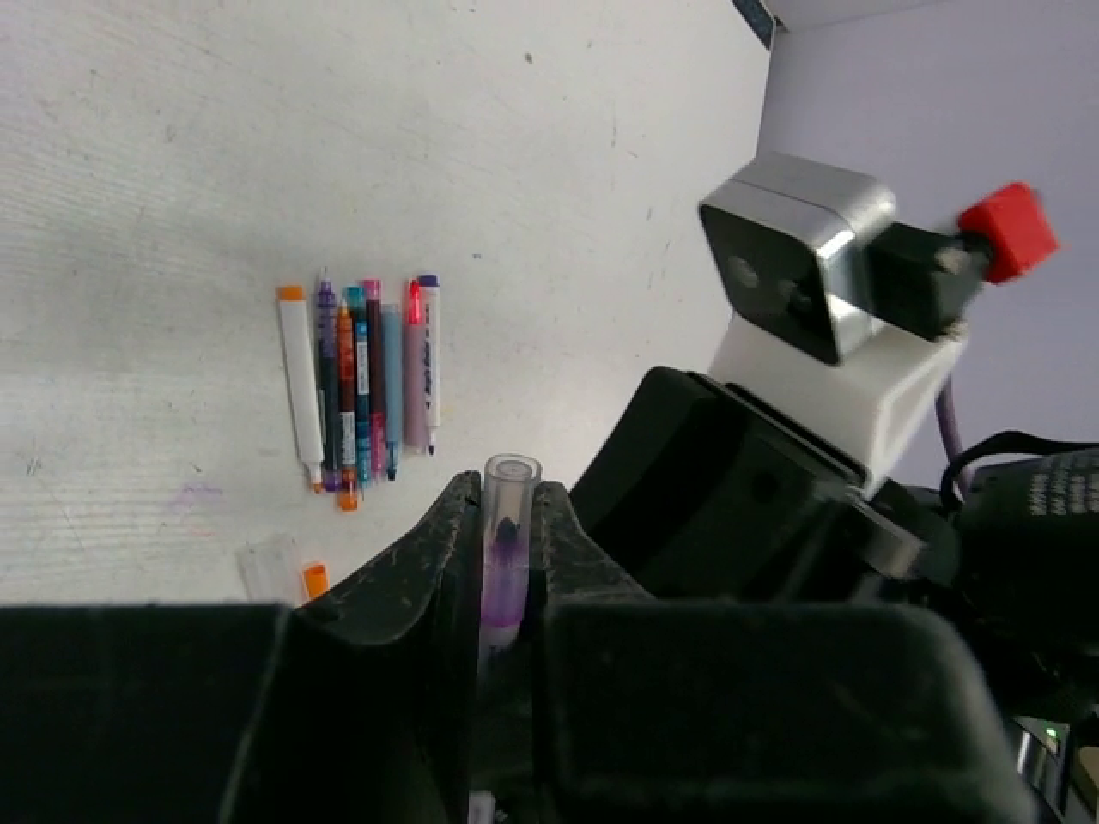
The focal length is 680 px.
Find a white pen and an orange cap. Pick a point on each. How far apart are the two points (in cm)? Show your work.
White pen: at (292, 296), depth ≈ 33.9 cm
Orange cap: at (315, 574), depth ≈ 37.5 cm
Gap across the image ≈ 14.9 cm
Depth gap = 37.5 − 33.9 = 3.6 cm
Total distance = √(gap across the image² + depth gap²) = √(14.9² + 3.6²) = 15.3 cm
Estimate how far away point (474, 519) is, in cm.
12.0
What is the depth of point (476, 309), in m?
0.450
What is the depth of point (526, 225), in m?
0.474
